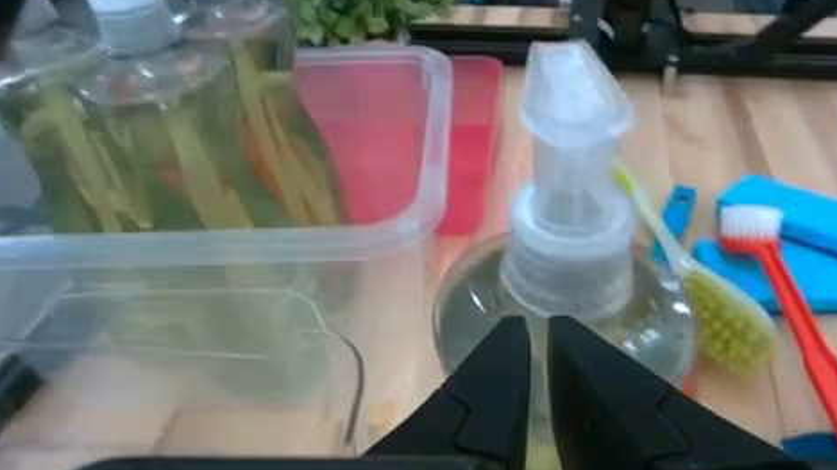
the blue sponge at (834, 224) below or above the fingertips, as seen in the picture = above
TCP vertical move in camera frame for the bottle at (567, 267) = up
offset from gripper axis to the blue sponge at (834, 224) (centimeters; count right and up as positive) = 22, -6
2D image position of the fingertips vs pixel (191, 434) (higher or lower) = higher
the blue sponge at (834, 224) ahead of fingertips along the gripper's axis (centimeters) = 27
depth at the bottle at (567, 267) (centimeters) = 11
